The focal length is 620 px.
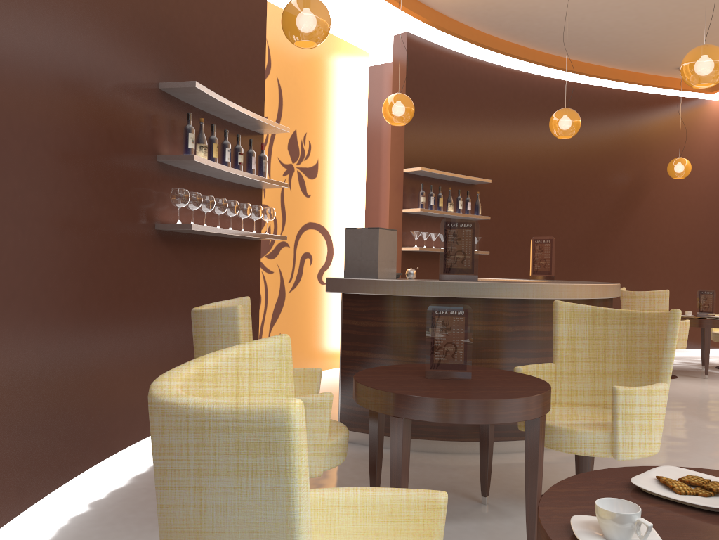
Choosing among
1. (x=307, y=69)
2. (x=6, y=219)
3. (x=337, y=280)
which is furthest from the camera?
(x=307, y=69)

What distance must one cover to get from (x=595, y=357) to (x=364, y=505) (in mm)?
2351

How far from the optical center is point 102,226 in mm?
3278

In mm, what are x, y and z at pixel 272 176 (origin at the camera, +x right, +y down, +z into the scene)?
(-886, -943, 6310)

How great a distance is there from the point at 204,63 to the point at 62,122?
1.69 meters

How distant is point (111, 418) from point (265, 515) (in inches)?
119

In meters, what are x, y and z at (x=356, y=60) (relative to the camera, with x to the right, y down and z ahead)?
(-0.04, -2.49, 7.41)

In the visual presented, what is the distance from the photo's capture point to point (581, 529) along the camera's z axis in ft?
3.77

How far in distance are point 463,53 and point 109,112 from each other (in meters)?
5.49

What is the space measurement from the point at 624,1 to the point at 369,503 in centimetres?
665

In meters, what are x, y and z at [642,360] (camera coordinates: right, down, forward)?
(1.43, 0.46, 3.15)

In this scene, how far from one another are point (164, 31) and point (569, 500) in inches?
143

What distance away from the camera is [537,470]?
99.2 inches

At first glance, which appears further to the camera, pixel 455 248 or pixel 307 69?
pixel 307 69

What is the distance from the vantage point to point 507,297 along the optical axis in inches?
154

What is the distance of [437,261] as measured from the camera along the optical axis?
734 cm

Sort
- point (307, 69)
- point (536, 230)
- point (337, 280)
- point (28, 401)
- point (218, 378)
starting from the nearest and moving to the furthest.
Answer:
point (218, 378) → point (28, 401) → point (337, 280) → point (307, 69) → point (536, 230)

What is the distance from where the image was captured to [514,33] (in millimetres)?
7399

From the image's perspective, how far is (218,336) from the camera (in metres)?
2.37

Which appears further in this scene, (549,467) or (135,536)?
(549,467)

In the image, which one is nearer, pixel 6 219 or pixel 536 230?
pixel 6 219

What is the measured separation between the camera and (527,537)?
2.55 m

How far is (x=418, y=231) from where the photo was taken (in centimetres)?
682
